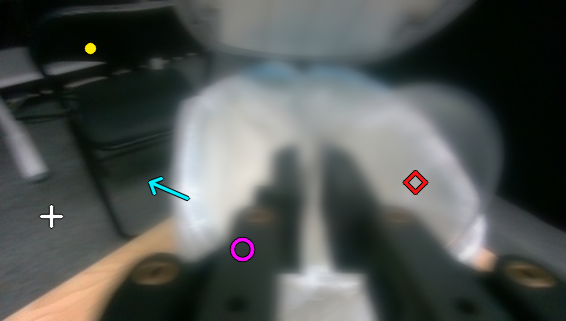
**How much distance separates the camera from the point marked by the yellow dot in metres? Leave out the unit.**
0.655

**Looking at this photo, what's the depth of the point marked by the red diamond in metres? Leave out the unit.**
0.225

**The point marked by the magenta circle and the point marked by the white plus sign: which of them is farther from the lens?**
point marked by the white plus sign

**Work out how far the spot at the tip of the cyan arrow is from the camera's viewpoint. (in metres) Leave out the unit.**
1.306

